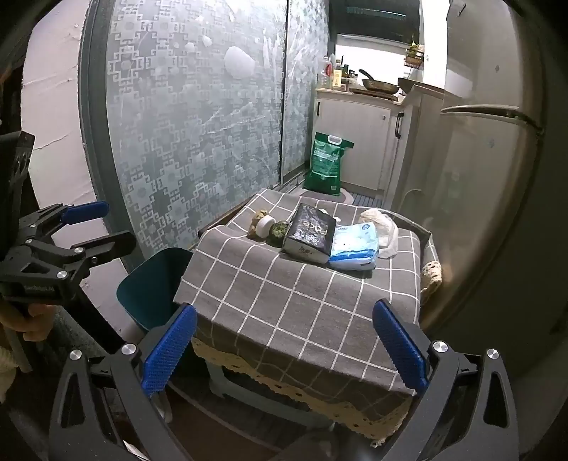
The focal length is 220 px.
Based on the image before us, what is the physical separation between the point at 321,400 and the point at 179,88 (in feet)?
2.484

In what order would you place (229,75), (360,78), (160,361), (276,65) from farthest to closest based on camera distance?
1. (360,78)
2. (276,65)
3. (229,75)
4. (160,361)

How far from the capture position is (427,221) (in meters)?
0.377

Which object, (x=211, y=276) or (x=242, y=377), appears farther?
(x=242, y=377)

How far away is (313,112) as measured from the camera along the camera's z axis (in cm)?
147.9

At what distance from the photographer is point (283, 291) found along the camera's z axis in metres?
0.218

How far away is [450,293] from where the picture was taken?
8.25 inches

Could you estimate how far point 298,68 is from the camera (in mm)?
1052

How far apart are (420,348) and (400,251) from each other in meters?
0.226

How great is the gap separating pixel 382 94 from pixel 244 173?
1.060 meters

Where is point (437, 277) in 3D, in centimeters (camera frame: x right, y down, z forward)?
(19.7, 4.9, 22.5)

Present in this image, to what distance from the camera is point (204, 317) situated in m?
0.215

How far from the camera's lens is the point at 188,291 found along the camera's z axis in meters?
0.231

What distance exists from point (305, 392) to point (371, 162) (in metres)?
1.484

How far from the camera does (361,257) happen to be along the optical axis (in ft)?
0.755

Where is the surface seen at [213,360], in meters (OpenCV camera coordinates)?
(-0.096, 0.167, 0.256)

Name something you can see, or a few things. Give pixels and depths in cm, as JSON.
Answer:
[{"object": "dark teal bin", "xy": [152, 283], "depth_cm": 49.6}, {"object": "black packet", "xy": [310, 232], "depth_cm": 24.7}, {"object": "crumpled brown paper ball", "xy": [257, 218], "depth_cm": 28.4}, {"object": "blue-white tissue pack", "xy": [355, 244], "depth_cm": 25.5}, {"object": "grey checked cloth", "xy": [301, 294], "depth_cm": 21.3}, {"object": "white plastic bag", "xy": [381, 227], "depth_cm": 28.0}]

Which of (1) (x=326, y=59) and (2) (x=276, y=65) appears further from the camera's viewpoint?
(1) (x=326, y=59)
